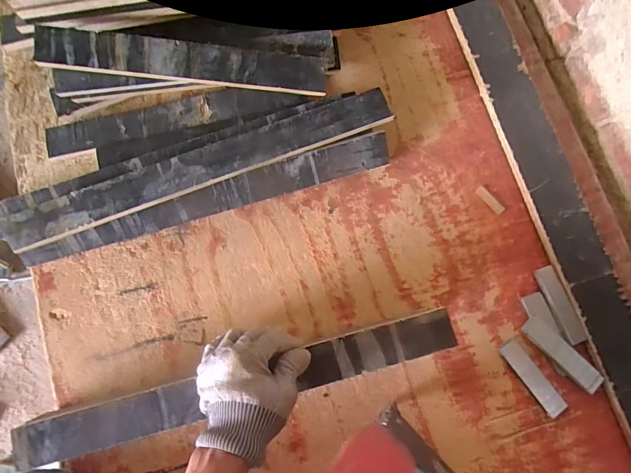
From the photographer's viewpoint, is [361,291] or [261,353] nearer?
[261,353]

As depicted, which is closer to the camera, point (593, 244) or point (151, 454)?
point (151, 454)

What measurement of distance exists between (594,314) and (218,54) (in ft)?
1.991

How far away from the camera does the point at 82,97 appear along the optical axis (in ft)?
1.643

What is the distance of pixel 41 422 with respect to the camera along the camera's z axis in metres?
0.408

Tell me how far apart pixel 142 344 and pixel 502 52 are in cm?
65.9

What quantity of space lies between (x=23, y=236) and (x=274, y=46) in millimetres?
411

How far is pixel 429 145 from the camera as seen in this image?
1.820 feet

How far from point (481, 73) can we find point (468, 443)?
1.693 feet

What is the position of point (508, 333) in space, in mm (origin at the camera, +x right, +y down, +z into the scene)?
(257, 130, 512)

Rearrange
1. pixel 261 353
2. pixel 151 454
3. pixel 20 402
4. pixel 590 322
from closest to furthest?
1. pixel 261 353
2. pixel 151 454
3. pixel 590 322
4. pixel 20 402

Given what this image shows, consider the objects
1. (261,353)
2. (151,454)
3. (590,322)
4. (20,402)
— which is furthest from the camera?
(20,402)

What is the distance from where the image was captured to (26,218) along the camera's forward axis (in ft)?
1.490

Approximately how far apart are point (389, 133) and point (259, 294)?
0.982 feet

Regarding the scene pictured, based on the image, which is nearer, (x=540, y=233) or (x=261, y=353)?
(x=261, y=353)

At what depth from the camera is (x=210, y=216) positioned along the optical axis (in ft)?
1.708

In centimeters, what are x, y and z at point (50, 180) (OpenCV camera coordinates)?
(-38.8, -8.3, 53.2)

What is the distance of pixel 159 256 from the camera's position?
509mm

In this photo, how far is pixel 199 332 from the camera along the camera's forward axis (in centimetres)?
49.1

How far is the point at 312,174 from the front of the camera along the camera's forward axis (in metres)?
0.516

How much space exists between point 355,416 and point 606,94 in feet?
1.877

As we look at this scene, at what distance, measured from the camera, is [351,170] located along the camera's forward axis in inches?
20.84

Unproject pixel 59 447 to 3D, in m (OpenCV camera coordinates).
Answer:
(-0.285, 0.233, 0.404)
